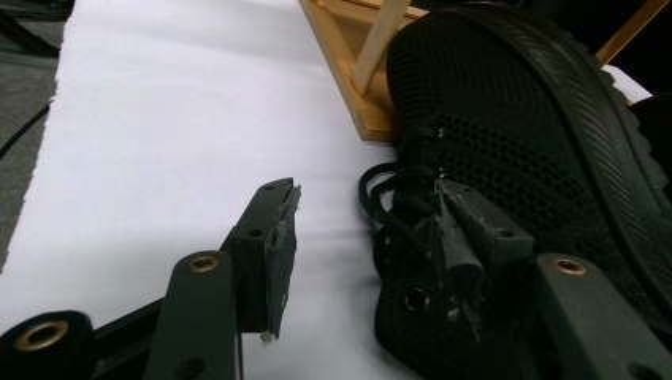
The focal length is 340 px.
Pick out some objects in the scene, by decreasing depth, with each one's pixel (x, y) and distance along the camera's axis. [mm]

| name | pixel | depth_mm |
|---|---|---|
| wooden rack | [354, 37] | 305 |
| black shoe | [496, 100] | 154 |

